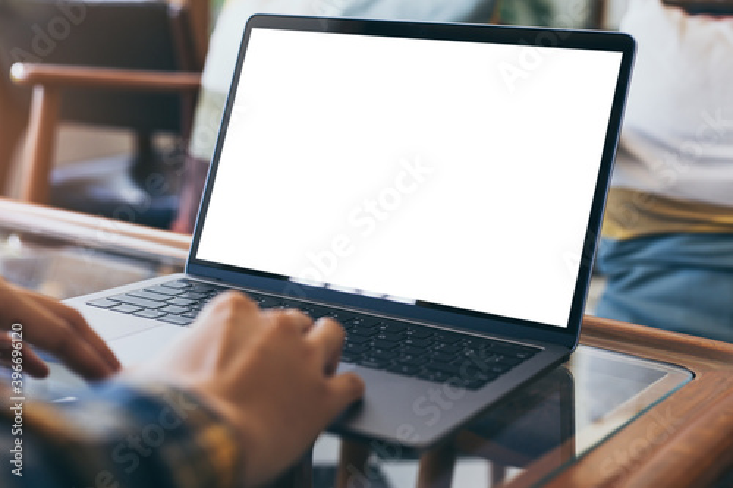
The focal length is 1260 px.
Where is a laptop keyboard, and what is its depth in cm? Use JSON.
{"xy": [361, 333], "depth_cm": 70.0}
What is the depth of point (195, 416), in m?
0.52
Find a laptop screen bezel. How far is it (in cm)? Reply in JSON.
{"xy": [433, 309], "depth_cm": 72.9}
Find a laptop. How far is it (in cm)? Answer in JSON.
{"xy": [402, 208], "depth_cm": 76.0}
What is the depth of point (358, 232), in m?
0.77
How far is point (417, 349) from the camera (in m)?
0.68
